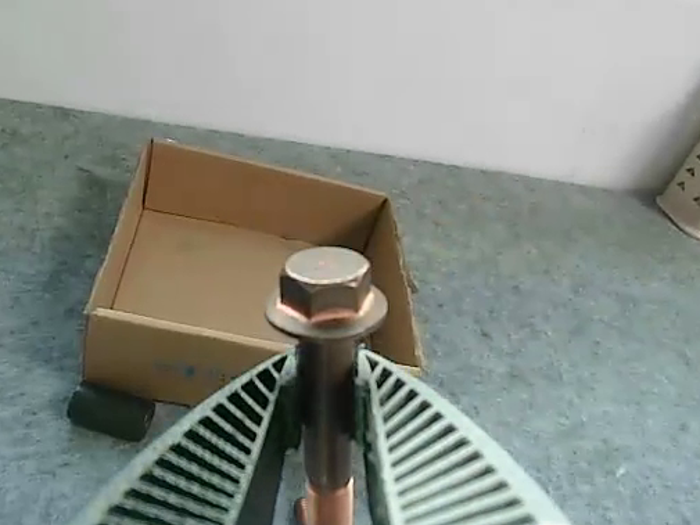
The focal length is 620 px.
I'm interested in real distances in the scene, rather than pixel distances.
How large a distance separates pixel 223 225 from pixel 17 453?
195 mm

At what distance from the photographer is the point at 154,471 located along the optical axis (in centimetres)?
9.4

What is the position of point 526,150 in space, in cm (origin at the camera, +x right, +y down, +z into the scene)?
(16.4, -10.5, 59.4)

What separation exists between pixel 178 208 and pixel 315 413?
1.001 feet

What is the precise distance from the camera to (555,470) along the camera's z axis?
33.8cm

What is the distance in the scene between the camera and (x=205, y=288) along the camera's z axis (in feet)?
1.180

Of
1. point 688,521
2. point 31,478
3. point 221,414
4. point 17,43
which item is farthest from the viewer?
point 17,43

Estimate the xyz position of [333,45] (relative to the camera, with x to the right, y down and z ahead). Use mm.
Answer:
(-13, -165, 479)

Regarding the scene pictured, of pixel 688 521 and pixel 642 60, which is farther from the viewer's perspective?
pixel 642 60

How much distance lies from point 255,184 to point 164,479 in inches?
12.43

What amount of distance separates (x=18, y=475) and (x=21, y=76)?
0.307 m

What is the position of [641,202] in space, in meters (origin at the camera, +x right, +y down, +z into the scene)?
(0.295, -0.060, 0.649)

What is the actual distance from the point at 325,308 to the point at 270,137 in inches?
16.84

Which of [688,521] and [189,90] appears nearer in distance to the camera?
[688,521]

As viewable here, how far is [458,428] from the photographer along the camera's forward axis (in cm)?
10.2

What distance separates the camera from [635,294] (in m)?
0.506

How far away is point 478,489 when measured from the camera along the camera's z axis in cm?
8.9

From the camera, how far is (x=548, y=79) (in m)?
0.546

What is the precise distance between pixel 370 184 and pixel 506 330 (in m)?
0.167

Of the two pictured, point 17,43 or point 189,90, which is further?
point 189,90

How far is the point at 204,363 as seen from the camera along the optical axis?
27.8 centimetres

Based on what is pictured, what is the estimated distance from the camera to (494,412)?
35.7cm

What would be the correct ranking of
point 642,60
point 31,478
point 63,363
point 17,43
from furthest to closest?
point 642,60
point 17,43
point 63,363
point 31,478
